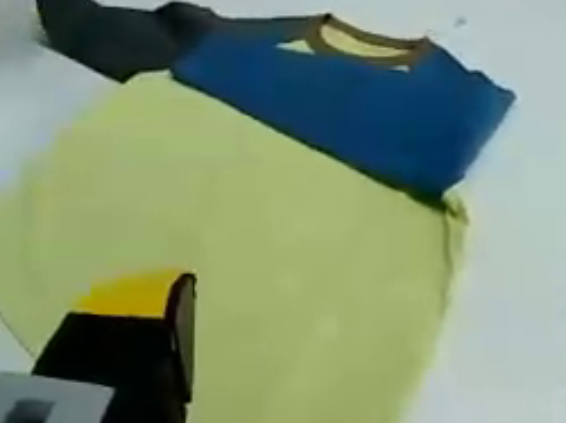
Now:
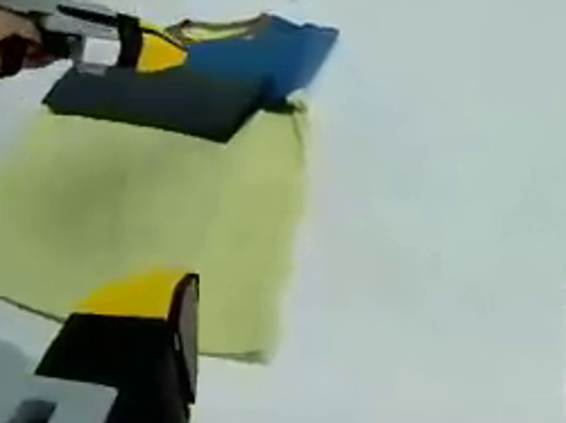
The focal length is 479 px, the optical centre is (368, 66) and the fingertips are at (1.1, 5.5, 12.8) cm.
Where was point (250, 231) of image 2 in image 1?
[356, 374]
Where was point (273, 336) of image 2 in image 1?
out of view
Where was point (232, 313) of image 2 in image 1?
out of view
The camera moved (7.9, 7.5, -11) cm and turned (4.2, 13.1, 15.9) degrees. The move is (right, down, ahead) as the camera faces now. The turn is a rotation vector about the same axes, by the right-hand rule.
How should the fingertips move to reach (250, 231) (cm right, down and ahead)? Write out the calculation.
Match in image 1: (356, 374)
Lens distortion: too large to triangulate
Depth ≈ 32.8 cm
Right of the camera ≈ -8.7 cm
Down from the camera ≈ 12.1 cm
Offset = (right, down, depth) - fingertips = (-8.7, 12.1, 32.8) - (1.1, 5.5, 12.8) = (-9.8, 6.6, 20.0) cm
Between the fingers? no
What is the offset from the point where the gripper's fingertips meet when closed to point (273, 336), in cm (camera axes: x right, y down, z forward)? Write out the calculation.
Match in image 1: out of view, so can't triangulate
Depth ≈ 25.4 cm
Right of the camera ≈ -5.8 cm
Down from the camera ≈ 16.4 cm
Offset = (right, down, depth) - fingertips = (-5.8, 16.4, 25.4) - (1.1, 5.5, 12.8) = (-6.9, 10.9, 12.6) cm
Between the fingers? no
